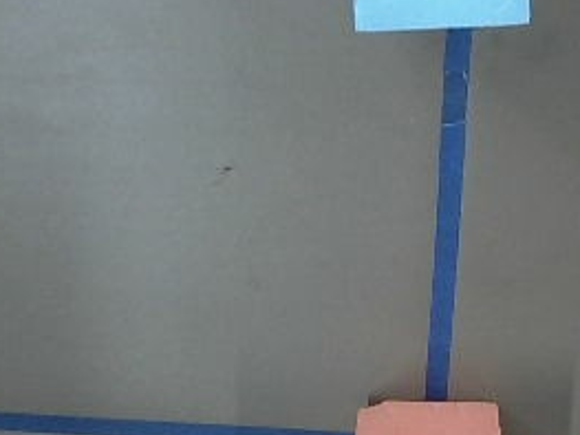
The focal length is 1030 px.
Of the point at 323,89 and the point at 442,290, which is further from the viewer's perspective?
the point at 442,290

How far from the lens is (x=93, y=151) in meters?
0.440

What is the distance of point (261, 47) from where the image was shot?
412mm

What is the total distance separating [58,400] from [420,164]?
20.0 cm

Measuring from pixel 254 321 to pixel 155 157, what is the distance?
0.084 meters

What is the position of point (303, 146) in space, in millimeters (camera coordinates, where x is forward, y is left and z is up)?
(426, -5, 29)

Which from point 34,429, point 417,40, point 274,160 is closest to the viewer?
point 417,40

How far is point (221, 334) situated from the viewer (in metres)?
0.467

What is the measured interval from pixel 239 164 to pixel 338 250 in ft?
0.183

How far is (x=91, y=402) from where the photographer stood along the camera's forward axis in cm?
49.0

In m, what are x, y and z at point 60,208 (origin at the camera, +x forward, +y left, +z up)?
(0.453, 0.096, 0.005)

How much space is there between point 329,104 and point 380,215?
0.172 feet

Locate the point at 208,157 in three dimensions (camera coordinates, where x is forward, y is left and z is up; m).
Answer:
(0.434, 0.033, 0.025)

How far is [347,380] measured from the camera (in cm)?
46.7

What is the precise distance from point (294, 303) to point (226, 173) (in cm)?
6.6

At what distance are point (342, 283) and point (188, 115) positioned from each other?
0.319 feet

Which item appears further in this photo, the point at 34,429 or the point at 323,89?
the point at 34,429

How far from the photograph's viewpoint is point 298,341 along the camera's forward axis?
0.463m

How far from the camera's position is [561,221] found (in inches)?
16.61

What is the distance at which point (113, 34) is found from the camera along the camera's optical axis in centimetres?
41.9

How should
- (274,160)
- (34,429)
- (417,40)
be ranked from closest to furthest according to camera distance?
(417,40)
(274,160)
(34,429)

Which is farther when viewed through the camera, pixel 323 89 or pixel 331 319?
pixel 331 319

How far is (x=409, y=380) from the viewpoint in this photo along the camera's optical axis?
46.2 centimetres
